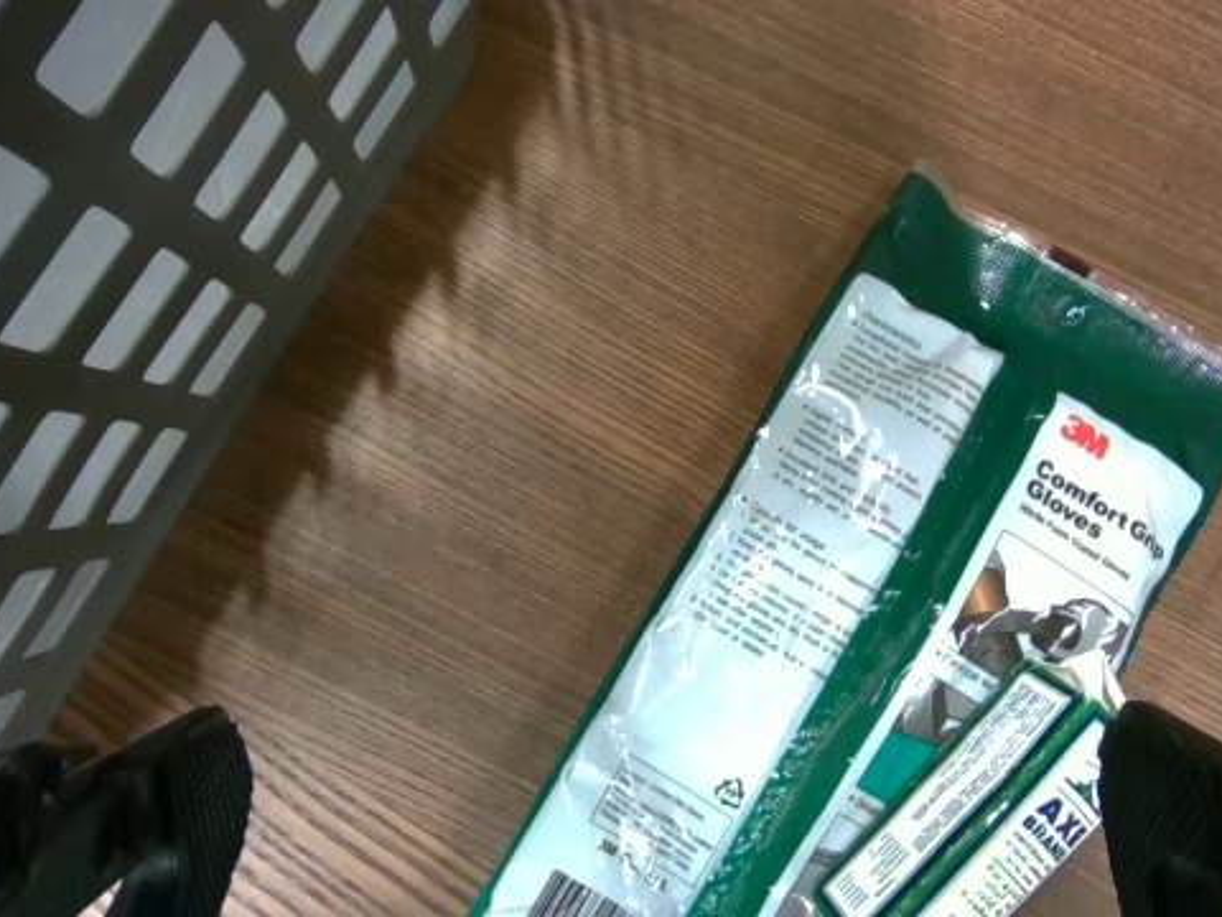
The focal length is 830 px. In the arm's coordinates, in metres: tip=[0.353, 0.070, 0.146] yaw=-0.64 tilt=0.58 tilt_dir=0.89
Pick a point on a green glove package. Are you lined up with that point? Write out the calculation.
Green glove package: at (958, 513)
Where the gripper would land: (661, 639)
Offset right in the image ≈ 0.086 m
Offset up in the image ≈ 0.038 m
Image right, in the arm's axes = (cos(yaw), sin(yaw)) = (cos(-0.64), sin(-0.64)) = (0.802, -0.597)
Image up, in the arm's axes = (-sin(yaw), cos(yaw)) = (0.597, 0.802)
Move = offset right × image right + offset up × image up = 0.086 × (0.802, -0.597) + 0.038 × (0.597, 0.802) = (0.092, -0.021) m
Target = tip + move = (0.353, 0.070) + (0.092, -0.021) = (0.445, 0.049) m
Distance to move = √(0.092² + (-0.021)²) = 0.094 m
Lined up (within 0.02 m)? 0.094 ≥ 0.02, so no
